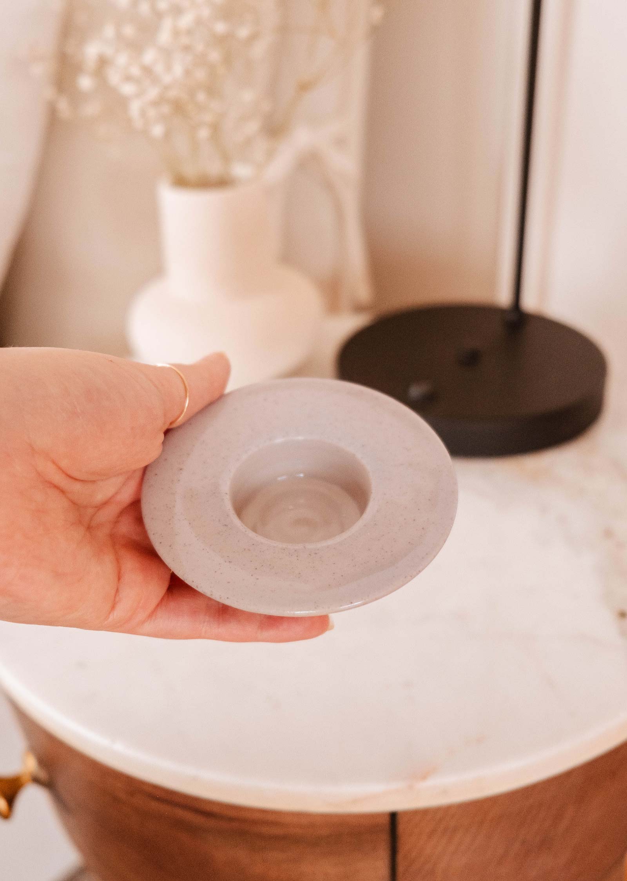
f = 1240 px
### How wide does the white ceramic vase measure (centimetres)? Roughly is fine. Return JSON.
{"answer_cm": 15}

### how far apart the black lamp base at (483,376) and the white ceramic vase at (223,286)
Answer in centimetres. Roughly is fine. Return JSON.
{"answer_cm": 20}

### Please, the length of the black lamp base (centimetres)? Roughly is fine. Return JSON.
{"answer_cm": 18}

